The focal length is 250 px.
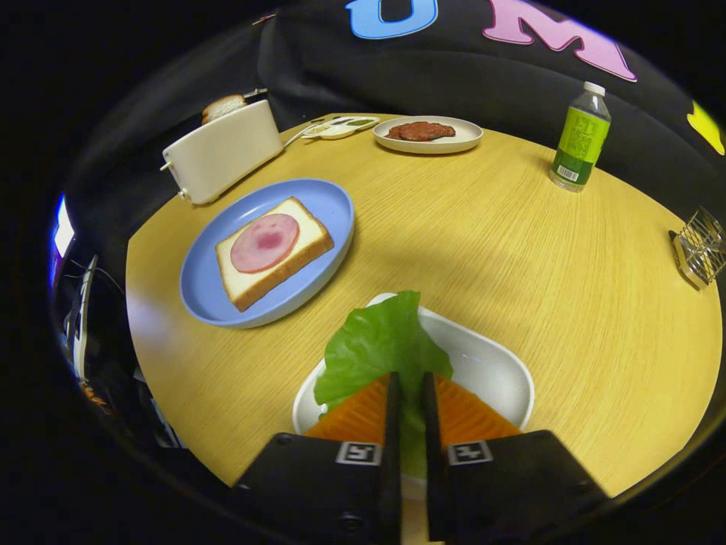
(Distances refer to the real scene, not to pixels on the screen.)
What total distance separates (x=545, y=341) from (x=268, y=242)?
261 millimetres

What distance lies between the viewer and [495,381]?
0.14m

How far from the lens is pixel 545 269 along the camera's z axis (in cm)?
18.2

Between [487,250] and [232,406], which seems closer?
[232,406]

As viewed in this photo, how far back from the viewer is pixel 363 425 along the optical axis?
0.282 ft

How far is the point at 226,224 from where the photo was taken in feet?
0.95

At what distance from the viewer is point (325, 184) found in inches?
10.65

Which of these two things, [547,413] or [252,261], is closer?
[547,413]

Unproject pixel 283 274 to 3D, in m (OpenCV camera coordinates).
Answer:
(-0.074, 0.001, 0.222)

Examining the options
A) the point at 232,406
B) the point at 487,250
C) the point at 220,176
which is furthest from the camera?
the point at 220,176

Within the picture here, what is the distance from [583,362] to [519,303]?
0.08m

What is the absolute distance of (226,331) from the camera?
21.0cm

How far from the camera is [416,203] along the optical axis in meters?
0.28

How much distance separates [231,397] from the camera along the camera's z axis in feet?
0.54

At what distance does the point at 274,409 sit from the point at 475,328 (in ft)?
0.56

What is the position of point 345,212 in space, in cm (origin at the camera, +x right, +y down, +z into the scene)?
(-1.9, -7.1, 25.1)

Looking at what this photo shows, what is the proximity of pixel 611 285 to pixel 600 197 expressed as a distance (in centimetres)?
22.3

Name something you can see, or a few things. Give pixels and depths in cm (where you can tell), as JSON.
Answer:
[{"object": "toaster", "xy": [227, 151]}, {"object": "table", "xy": [529, 250], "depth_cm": 20.1}]
